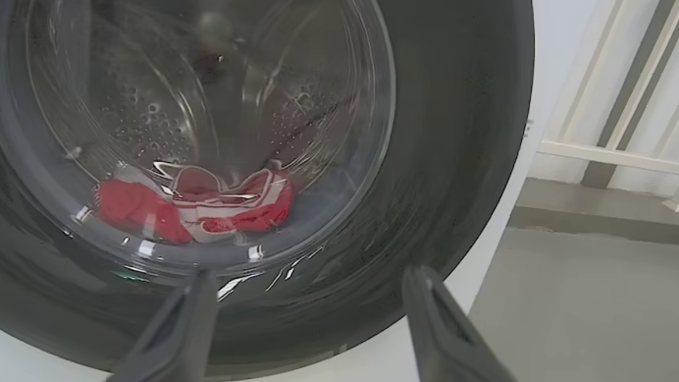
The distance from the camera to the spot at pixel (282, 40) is 40.8 centimeters.
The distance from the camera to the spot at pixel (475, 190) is 38.7 centimeters.
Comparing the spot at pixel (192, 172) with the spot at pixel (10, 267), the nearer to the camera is the spot at pixel (10, 267).
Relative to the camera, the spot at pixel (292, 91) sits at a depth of 44.3 centimeters.
